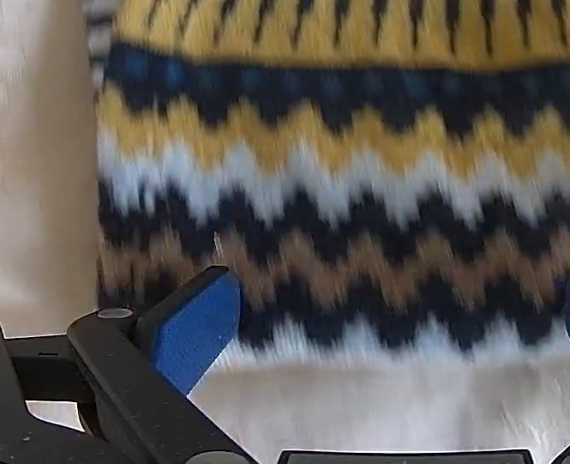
Input: Where along the depth axis is the point at (189, 259), counting from the camera?
A. 60 centimeters
B. 117 centimeters
C. 16 centimeters
D. 31 centimeters
Output: C
Input: Tell me the distance between the camera and the point at (393, 387).
A. 8 centimeters
B. 28 centimeters
C. 5 centimeters
D. 15 centimeters
Output: D
Input: What's the distance to the point at (433, 352) from the camera position?
A. 10 centimeters
B. 22 centimeters
C. 34 centimeters
D. 15 centimeters
Output: D
Input: Guess how far the point at (342, 43) is from the lens.
A. 10 centimeters
B. 28 centimeters
C. 17 centimeters
Output: C
Input: Is the point at (525, 252) more than 25 centimeters from where the picture was taken?
A. Yes
B. No
Output: B
Input: I need the actual distance from the point at (525, 252) to the point at (403, 5), not the on-screen one.
A. 8 centimeters
B. 15 centimeters
Output: A
